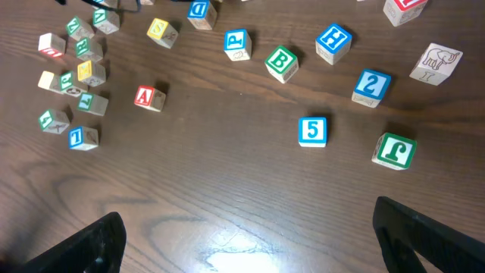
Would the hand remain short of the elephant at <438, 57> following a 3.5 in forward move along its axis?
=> yes
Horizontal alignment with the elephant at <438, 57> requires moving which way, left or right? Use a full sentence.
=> Relative to my fingers, the elephant at <438, 57> is on my right.
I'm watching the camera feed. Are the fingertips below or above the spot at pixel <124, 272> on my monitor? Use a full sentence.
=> In the picture, the fingertips are above the spot at pixel <124, 272>.
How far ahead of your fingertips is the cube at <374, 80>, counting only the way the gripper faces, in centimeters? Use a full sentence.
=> The approach-axis offset between the TCP and the cube at <374, 80> is 19.4 cm.
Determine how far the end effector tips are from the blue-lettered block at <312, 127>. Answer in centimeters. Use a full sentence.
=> The blue-lettered block at <312, 127> sits 20.3 cm from the gripper's fingertips.
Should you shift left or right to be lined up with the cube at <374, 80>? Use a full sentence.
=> Compared with the jaws, the cube at <374, 80> is off to the right.
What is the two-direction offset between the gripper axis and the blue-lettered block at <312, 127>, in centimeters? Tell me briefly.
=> You'd move 8.0 cm to the right and 3.6 cm down.
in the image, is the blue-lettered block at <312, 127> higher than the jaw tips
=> Yes.
